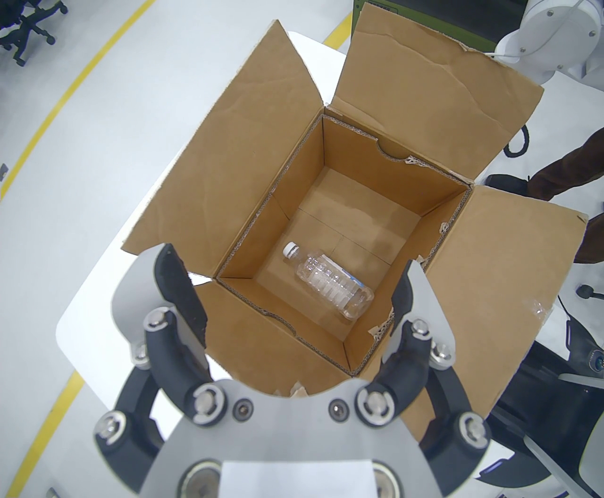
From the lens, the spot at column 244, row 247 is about 34.7 centimetres away.
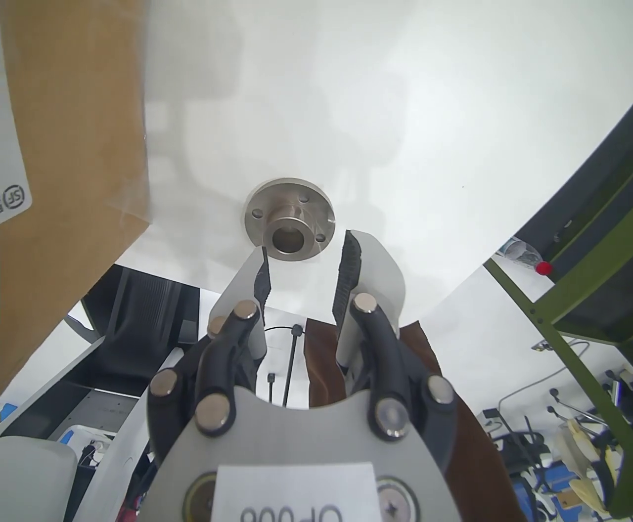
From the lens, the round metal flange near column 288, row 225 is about 13.1 centimetres away.
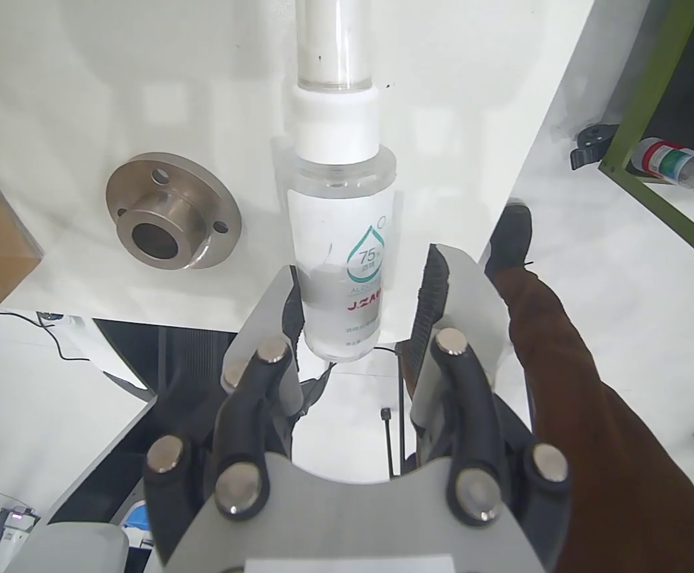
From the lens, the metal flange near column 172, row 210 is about 12.5 centimetres away.
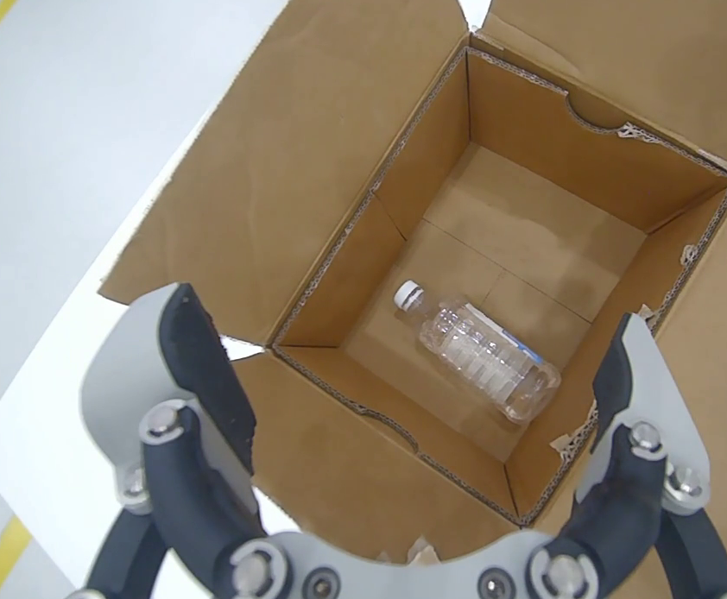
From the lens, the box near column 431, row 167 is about 40.7 centimetres away.
